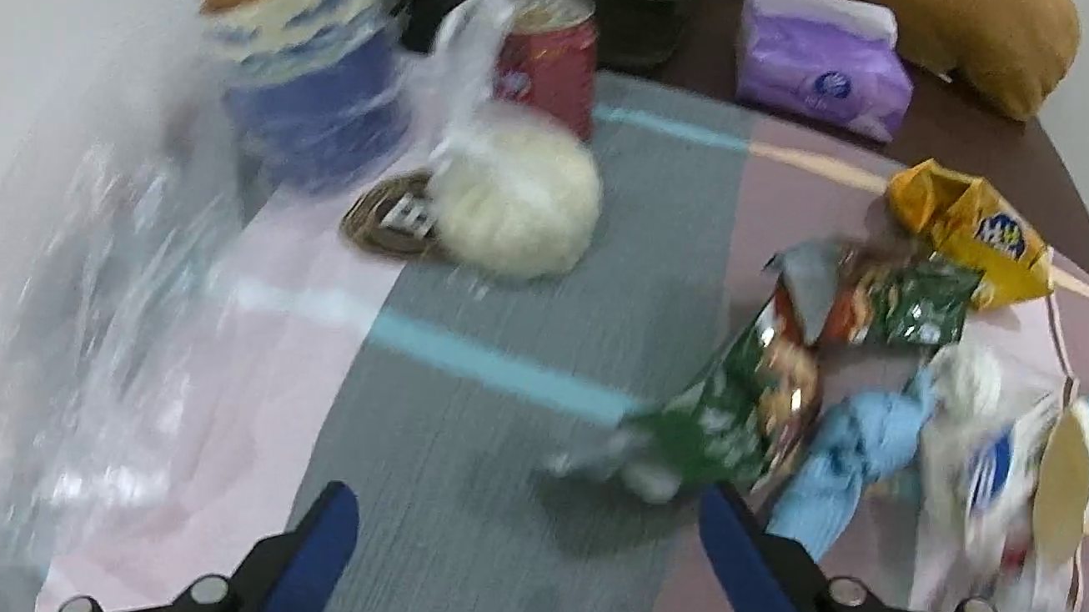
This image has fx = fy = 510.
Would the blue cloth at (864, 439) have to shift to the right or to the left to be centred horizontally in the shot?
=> left
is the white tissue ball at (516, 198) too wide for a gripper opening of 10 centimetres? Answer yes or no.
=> no
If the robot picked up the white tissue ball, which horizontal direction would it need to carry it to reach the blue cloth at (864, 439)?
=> right
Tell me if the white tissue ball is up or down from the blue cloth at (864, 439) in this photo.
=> up
